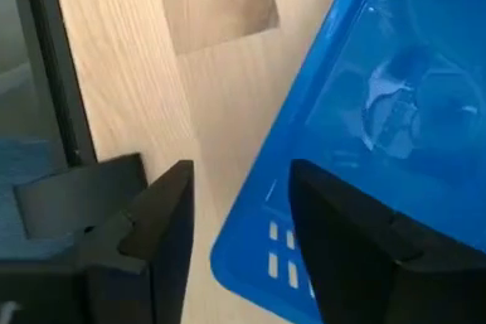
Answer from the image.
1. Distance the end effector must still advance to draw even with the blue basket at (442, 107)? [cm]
6.1 centimetres or so.
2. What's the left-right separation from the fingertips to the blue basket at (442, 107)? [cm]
Approximately 8.8 centimetres right.
